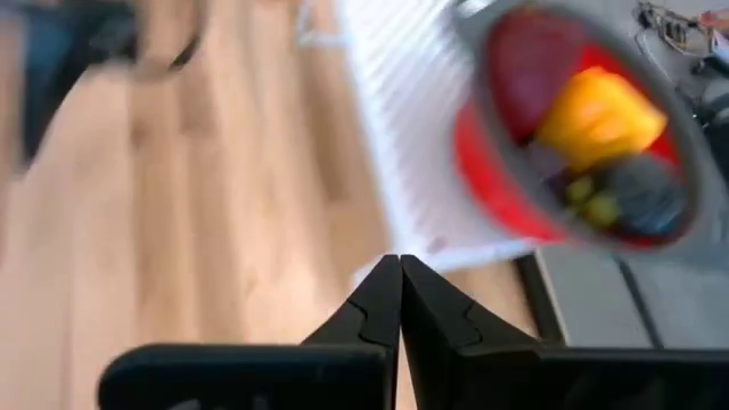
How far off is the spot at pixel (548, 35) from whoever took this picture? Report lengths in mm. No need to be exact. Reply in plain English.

Close to 227 millimetres.

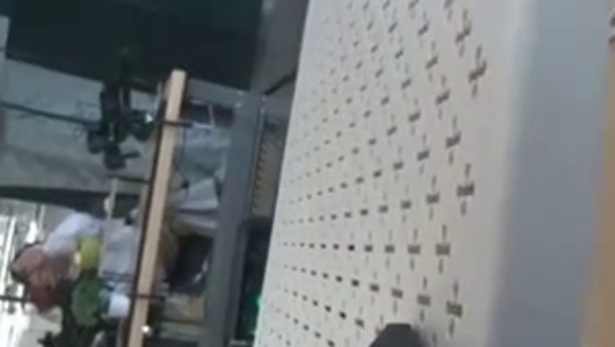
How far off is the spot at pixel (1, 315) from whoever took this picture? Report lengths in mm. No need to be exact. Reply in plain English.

Close to 2884 millimetres.

